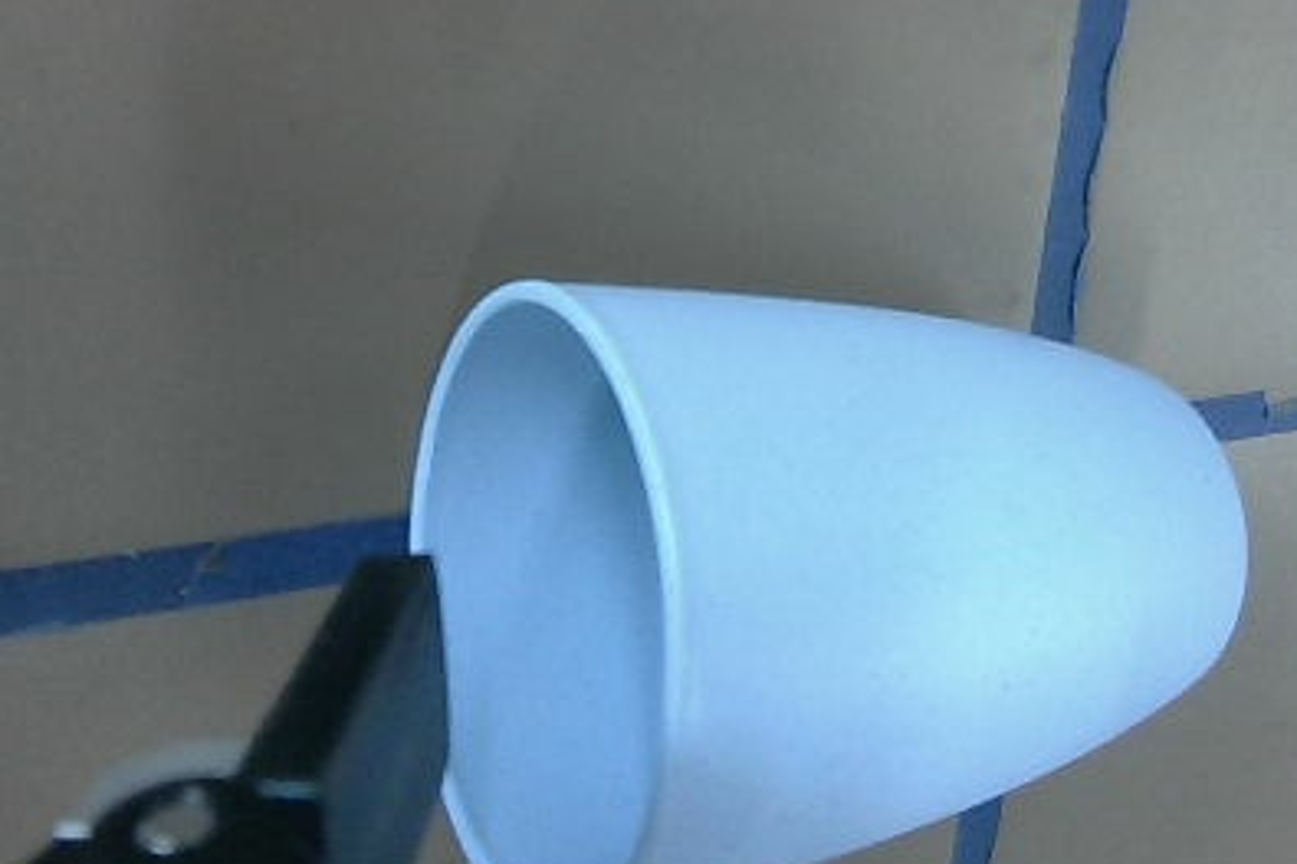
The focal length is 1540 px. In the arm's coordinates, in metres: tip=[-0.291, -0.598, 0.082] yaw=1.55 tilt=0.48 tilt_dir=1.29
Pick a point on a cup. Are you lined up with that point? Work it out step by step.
Cup: at (809, 573)
Where the gripper would land: (844, 540)
Error right in the picture ≈ -0.005 m
Error up in the picture ≈ -0.002 m
Picture right, in the arm's axes = (cos(yaw), sin(yaw)) = (cos(1.55), sin(1.55)) = (0.021, 1.000)
Picture up, in the arm's axes = (-sin(yaw), cos(yaw)) = (-1.000, 0.021)
Move = error right * picture right + error up * picture up = -0.005 * (0.021, 1.000) + (-0.002) * (-1.000, 0.021) = (0.002, -0.005) m
New position = tip + move = (-0.291, -0.598) + (0.002, -0.005) = (-0.289, -0.603) m
Distance to move = sqrt(0.002^2 + (-0.005)^2) = 0.005 m
Lined up (within 0.02 m)? 0.005 < 0.02, so yes
